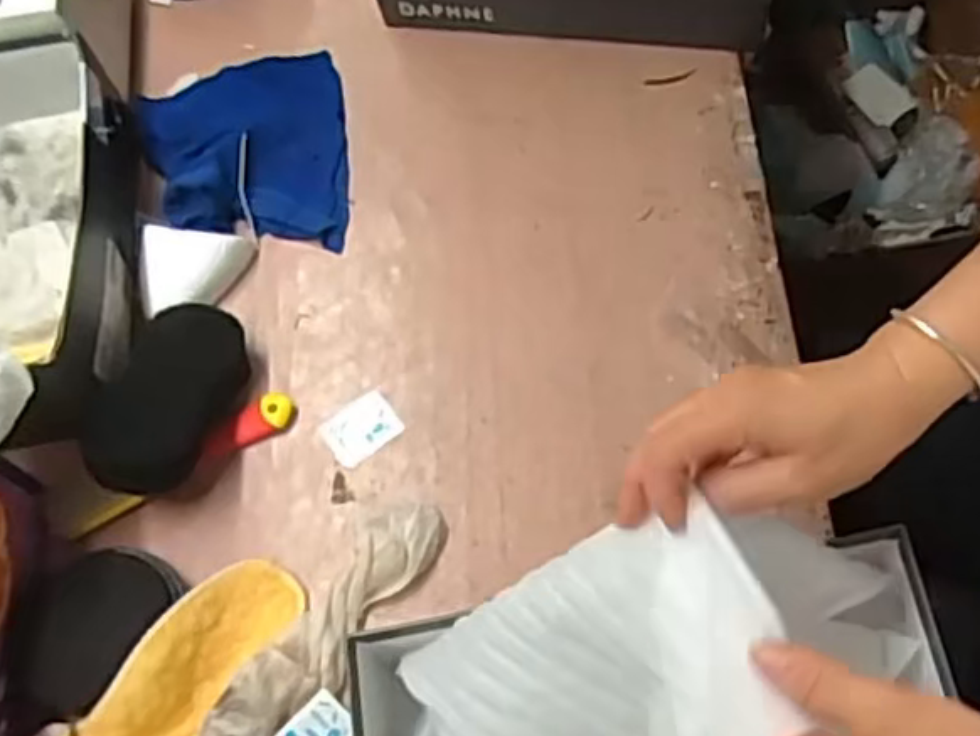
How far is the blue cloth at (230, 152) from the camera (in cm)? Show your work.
Edges: (142, 149), (349, 149)
Physical size ≈ 14.8 cm
Apparent size = 349 - 142 = 207 px
Focal length ≈ 1040 px
Depth = focal length × physical size / apparent size = 1040 × 14.8 / 207 = 74.4 cm
